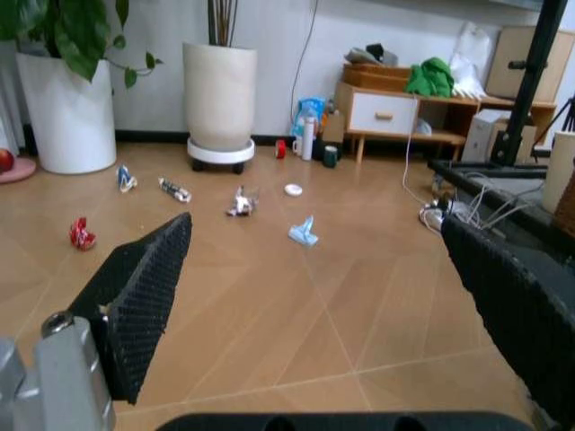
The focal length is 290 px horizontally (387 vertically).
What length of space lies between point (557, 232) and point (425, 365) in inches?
30.68

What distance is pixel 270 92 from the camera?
2.053 m

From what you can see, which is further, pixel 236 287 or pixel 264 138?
pixel 264 138

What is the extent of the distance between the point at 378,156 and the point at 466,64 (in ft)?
2.997

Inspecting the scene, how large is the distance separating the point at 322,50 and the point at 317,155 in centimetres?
57.9

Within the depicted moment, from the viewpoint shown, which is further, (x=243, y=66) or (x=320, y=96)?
(x=320, y=96)

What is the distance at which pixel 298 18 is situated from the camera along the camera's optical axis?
1952mm

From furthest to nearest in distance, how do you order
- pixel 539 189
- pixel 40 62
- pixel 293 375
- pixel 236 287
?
pixel 539 189, pixel 40 62, pixel 236 287, pixel 293 375

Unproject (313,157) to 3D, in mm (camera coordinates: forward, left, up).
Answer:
(2011, -201, 313)

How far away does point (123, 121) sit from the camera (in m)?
1.895

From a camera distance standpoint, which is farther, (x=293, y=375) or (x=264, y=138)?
(x=264, y=138)

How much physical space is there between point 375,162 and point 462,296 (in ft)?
3.991

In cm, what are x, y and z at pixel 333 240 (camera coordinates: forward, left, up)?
(121.1, -20.8, -7.2)

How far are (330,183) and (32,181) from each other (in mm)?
1507

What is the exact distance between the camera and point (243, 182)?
1.586 metres

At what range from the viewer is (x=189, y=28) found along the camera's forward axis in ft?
5.978

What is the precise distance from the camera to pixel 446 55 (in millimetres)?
2290

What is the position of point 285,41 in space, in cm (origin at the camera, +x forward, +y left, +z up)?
(197.1, -0.7, 90.6)

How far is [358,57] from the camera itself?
1908mm

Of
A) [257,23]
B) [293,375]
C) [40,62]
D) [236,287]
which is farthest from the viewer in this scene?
[257,23]

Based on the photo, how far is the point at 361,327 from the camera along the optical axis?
84.3 centimetres

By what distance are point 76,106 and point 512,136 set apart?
7.794 feet

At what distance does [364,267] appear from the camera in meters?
1.080
